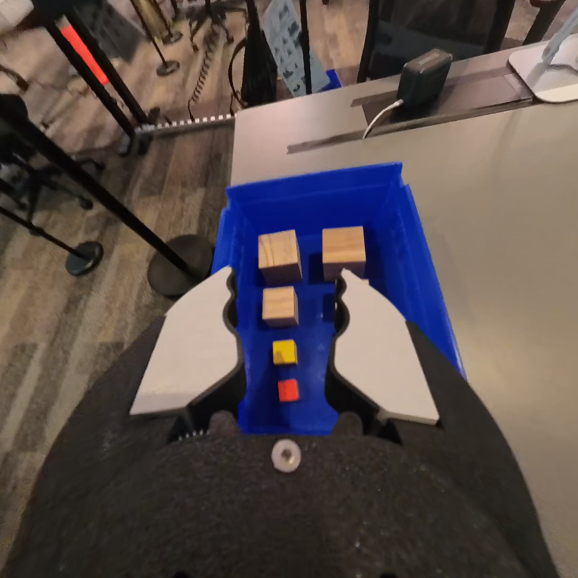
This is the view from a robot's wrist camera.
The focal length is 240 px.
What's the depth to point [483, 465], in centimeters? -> 5.2
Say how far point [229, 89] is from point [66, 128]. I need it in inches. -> 63.6
